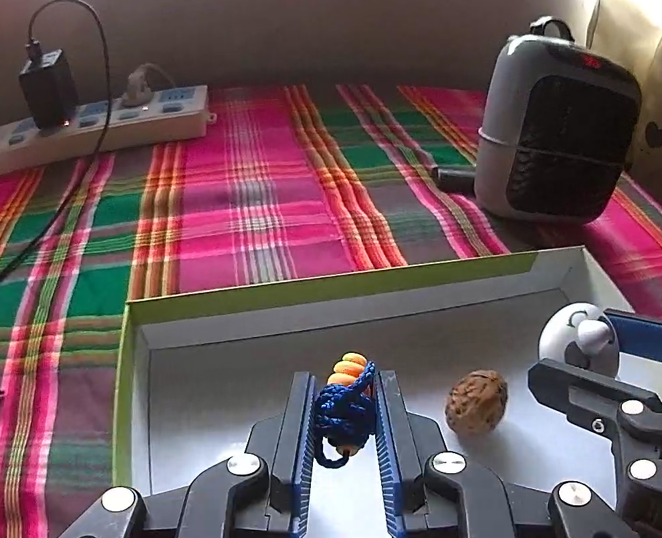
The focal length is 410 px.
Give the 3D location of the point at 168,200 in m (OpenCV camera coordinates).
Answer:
(-0.112, -0.048, 0.267)

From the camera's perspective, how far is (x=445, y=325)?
204 millimetres

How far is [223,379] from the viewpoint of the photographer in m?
0.174

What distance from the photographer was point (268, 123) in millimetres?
367

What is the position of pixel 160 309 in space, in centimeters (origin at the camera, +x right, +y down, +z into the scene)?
(-7.2, 1.7, 16.4)

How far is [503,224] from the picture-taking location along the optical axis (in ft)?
0.899

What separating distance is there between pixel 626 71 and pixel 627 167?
0.559 metres

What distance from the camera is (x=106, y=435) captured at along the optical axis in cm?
14.9

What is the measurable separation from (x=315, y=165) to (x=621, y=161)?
23.2cm

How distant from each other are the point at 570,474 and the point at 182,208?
0.272 meters

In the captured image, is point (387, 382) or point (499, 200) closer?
point (387, 382)

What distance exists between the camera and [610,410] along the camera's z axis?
0.103m

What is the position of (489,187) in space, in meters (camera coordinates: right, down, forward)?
(0.107, -0.055, 0.260)

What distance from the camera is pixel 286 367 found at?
181mm

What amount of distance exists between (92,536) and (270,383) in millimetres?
124

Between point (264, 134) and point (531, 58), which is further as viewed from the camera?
point (264, 134)

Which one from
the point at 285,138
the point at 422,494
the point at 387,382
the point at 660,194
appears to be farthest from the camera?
the point at 660,194

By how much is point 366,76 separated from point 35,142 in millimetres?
397

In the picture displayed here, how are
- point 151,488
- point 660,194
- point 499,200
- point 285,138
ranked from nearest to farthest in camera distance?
point 151,488 → point 499,200 → point 285,138 → point 660,194

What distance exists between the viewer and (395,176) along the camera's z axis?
12.24 inches

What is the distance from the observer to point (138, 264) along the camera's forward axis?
224mm

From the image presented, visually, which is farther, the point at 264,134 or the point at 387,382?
the point at 264,134

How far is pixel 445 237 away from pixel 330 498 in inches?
7.02
